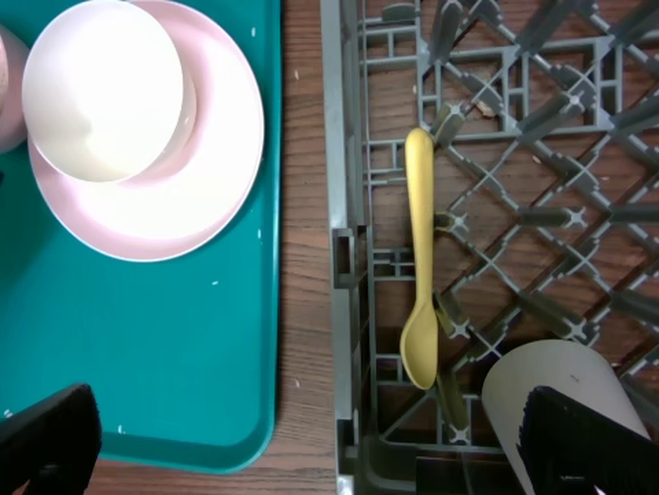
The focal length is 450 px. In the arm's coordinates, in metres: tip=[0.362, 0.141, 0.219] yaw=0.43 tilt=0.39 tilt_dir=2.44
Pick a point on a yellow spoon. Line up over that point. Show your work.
Yellow spoon: pixel (420, 327)
Where the gripper would land: (354, 297)
Gap right in the image ≈ 0.035 m
Gap up in the image ≈ -0.025 m
Image right, in the arm's axes = (cos(yaw), sin(yaw)) = (cos(0.43), sin(0.43)) = (0.909, 0.417)
Image up, in the arm's axes = (-sin(yaw), cos(yaw)) = (-0.417, 0.909)
Move = gap right × image right + gap up × image up = 0.035 × (0.909, 0.417) + (-0.025) × (-0.417, 0.909) = (0.042, -0.008) m
Goal = tip + move = (0.362, 0.141) + (0.042, -0.008) = (0.404, 0.133) m
Length of the move = √(0.042² + (-0.008)²) = 0.043 m
Lined up before the move (within 0.02 m)? 0.043 ≥ 0.02, so no
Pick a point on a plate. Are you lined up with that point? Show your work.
Plate: pixel (143, 219)
Where the gripper would land: (354, 297)
Gap right in the image ≈ -0.169 m
Gap up in the image ≈ 0.036 m
Image right, in the arm's axes = (cos(yaw), sin(yaw)) = (cos(0.43), sin(0.43)) = (0.909, 0.417)
Image up, in the arm's axes = (-sin(yaw), cos(yaw)) = (-0.417, 0.909)
Move = gap right × image right + gap up × image up = -0.169 × (0.909, 0.417) + 0.036 × (-0.417, 0.909) = (-0.169, -0.038) m
Goal = tip + move = (0.362, 0.141) + (-0.169, -0.038) = (0.193, 0.103) m
Length of the move = √((-0.169)² + (-0.038)²) = 0.173 m
Lined up (within 0.02 m)? 0.173 ≥ 0.02, so no
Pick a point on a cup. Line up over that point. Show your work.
Cup: pixel (558, 365)
Where the gripper would land: (354, 297)
Gap right in the image ≈ 0.106 m
Gap up in the image ≈ -0.039 m
Image right, in the arm's axes = (cos(yaw), sin(yaw)) = (cos(0.43), sin(0.43)) = (0.909, 0.417)
Image up, in the arm's axes = (-sin(yaw), cos(yaw)) = (-0.417, 0.909)
Move = gap right × image right + gap up × image up = 0.106 × (0.909, 0.417) + (-0.039) × (-0.417, 0.909) = (0.113, 0.009) m
Goal = tip + move = (0.362, 0.141) + (0.113, 0.009) = (0.475, 0.150) m
Length of the move = √(0.113² + 0.009²) = 0.113 m
Lined up before the move (within 0.02 m)? 0.113 ≥ 0.02, so no
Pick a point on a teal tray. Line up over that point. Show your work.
Teal tray: pixel (58, 316)
Where the gripper would land: (354, 297)
Gap right in the image ≈ -0.252 m
Gap up in the image ≈ -0.045 m
Image right, in the arm's axes = (cos(yaw), sin(yaw)) = (cos(0.43), sin(0.43)) = (0.909, 0.417)
Image up, in the arm's axes = (-sin(yaw), cos(yaw)) = (-0.417, 0.909)
Move = gap right × image right + gap up × image up = -0.252 × (0.909, 0.417) + (-0.045) × (-0.417, 0.909) = (-0.210, -0.146) m
Goal = tip + move = (0.362, 0.141) + (-0.210, -0.146) = (0.152, -0.005) m
Length of the move = √((-0.210)² + (-0.146)²) = 0.256 m
Lined up before the move (within 0.02 m)? 0.256 ≥ 0.02, so no
